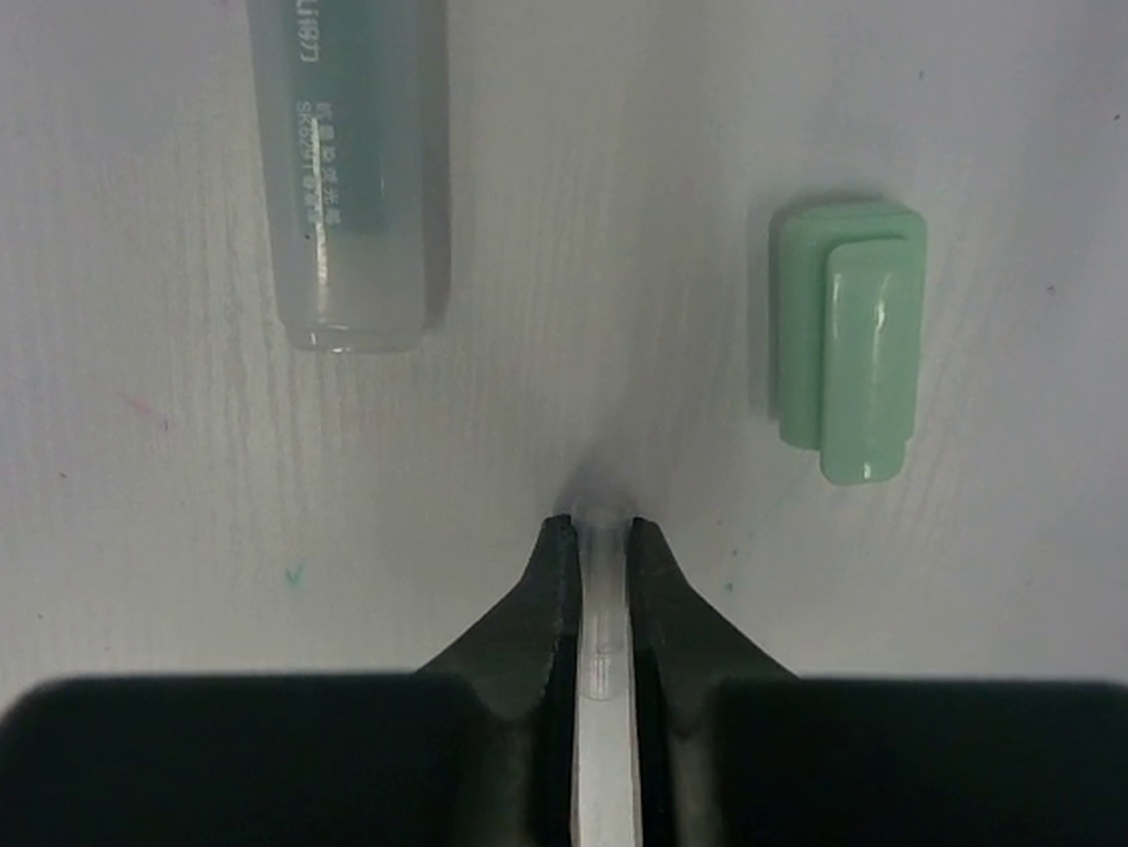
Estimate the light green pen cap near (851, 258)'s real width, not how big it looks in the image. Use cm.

Something like 2.2 centimeters.

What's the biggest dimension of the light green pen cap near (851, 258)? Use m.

Roughly 0.045 meters.

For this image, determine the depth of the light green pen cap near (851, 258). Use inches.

Around 4.7 inches.

